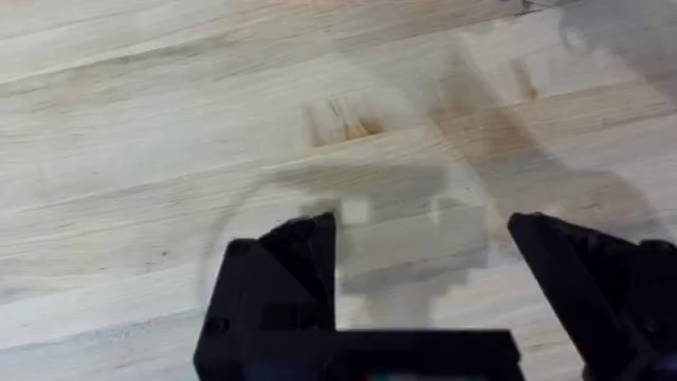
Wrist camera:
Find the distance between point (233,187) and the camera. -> Approx. 40.4cm.
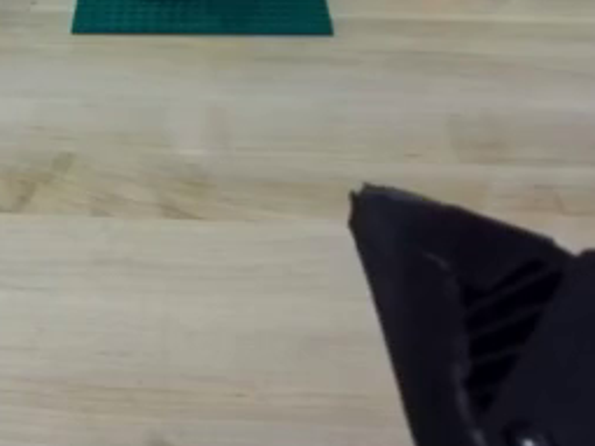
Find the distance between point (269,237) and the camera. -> Approx. 39.6cm.
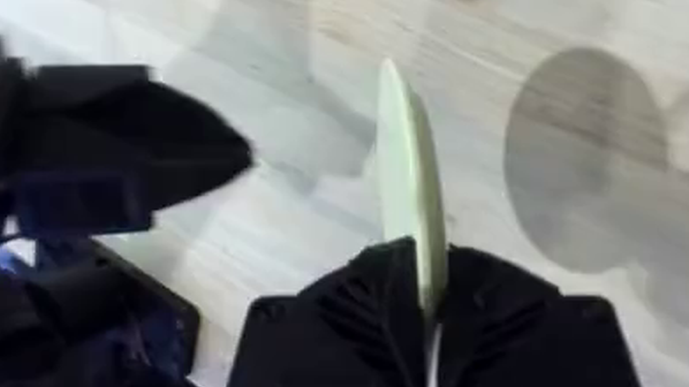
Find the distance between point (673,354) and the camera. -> Approx. 32.1cm.
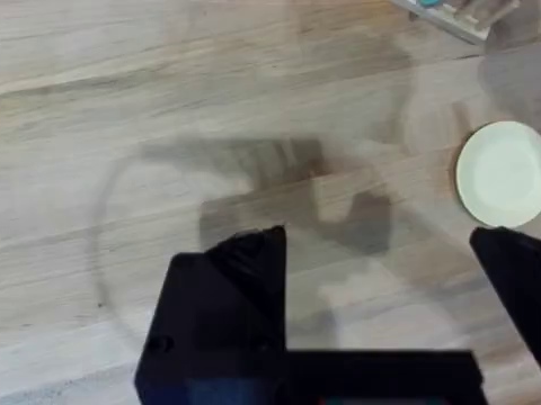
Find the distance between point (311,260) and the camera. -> Approx. 42.2cm.
